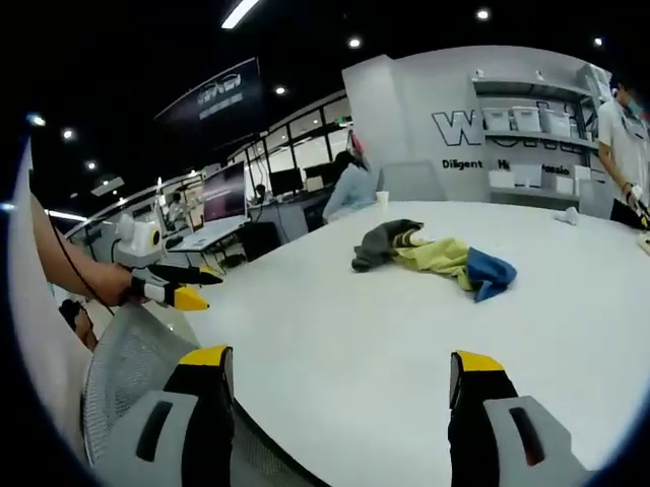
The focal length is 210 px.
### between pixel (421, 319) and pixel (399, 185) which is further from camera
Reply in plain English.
Between pixel (421, 319) and pixel (399, 185), the object deeper in the scene is pixel (399, 185).

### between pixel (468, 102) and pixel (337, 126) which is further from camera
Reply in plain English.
Between pixel (468, 102) and pixel (337, 126), the object deeper in the scene is pixel (337, 126).

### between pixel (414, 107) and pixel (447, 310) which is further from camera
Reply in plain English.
Between pixel (414, 107) and pixel (447, 310), the object deeper in the scene is pixel (414, 107).

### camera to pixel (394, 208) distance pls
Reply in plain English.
Pixel (394, 208) appears at a camera distance of 3.5 ft.

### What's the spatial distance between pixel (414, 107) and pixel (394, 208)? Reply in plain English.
The distance of pixel (414, 107) from pixel (394, 208) is about 7.0 ft.

